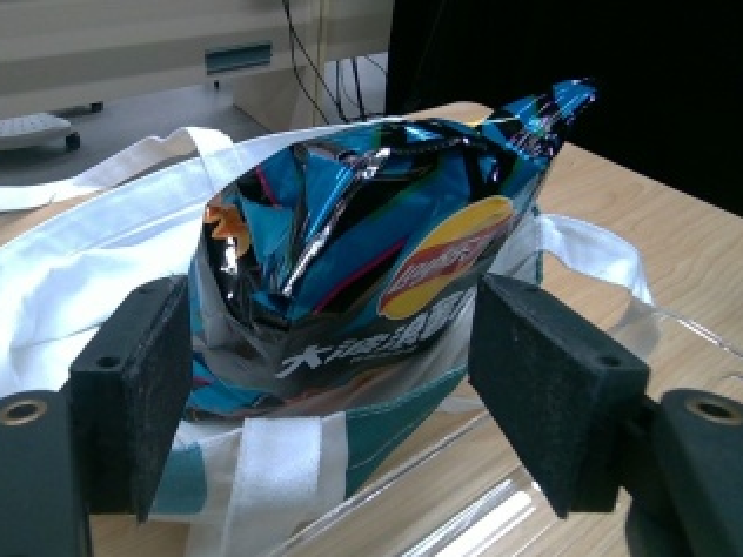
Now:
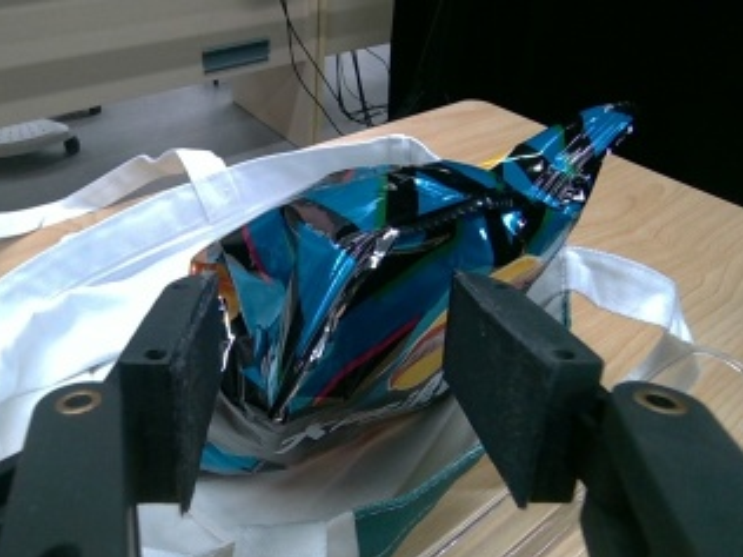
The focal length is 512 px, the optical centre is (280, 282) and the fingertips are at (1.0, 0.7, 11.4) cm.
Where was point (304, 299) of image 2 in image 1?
[310, 209]
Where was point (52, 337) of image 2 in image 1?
[67, 293]
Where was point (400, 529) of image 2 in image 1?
[386, 440]
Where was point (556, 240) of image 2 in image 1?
[525, 187]
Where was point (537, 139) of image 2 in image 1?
[513, 106]
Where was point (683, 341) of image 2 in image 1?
[644, 303]
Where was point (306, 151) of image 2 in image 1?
[308, 131]
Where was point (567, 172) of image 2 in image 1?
[537, 132]
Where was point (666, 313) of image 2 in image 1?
[629, 276]
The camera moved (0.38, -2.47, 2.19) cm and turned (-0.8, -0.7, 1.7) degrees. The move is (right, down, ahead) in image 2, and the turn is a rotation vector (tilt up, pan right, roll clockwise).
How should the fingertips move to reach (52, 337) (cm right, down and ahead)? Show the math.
Match in image 1: (67, 293)
Lens distortion: small
Without the rotation = (67, 293) rotated by (0.8, 0.7, -1.7) degrees = (75, 292)
Shift in y = 292 − 337 = -45 px
Pixels from centre = 292 − 282 = 10 px
Depth = (focal length × move down − pixels from centre × move ahead) ÷ shift = (512 × (-2.47) − 10 × 2.19) ÷ (-45) = (-1264.64 − 21.9) ÷ (-45) = -1286.54 ÷ (-45) = 28.6 cm
Right of the camera = (x − centre x) × depth ÷ focal length = (52 − 280) × 28.6 ÷ 512 = -12.7 cm
Down from the camera = (y − centre y) × depth ÷ focal length = (337 − 282) × 28.6 ÷ 512 = 3.1 cm
Offset = (right, down, depth) − fingertips = (-12.7, 3.1, 28.6) − (1.0, 0.7, 11.4) = (-13.7, 2.4, 17.2) cm
Between the fingers? no
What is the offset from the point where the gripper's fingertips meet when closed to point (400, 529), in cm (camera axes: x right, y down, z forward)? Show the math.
Match in image 1: (386, 440)
Lens distortion: small
Without the rotation = (386, 440) rotated by (0.8, 0.7, -1.7) degrees = (397, 429)
Shift in y = 429 − 529 = -100 px
Pixels from centre = 429 − 282 = 147 px
Depth = (focal length × move down − pixels from centre × move ahead) ÷ shift = (512 × (-2.47) − 147 × 2.19) ÷ (-100) = (-1264.64 − 321.93) ÷ (-100) = -1586.57 ÷ (-100) = 15.9 cm
Right of the camera = (x − centre x) × depth ÷ focal length = (400 − 280) × 15.9 ÷ 512 = 3.7 cm
Down from the camera = (y − centre y) × depth ÷ focal length = (529 − 282) × 15.9 ÷ 512 = 7.7 cm
Offset = (right, down, depth) − fingertips = (3.7, 7.7, 15.9) − (1.0, 0.7, 11.4) = (2.7, 7.0, 4.5) cm
Between the fingers? no
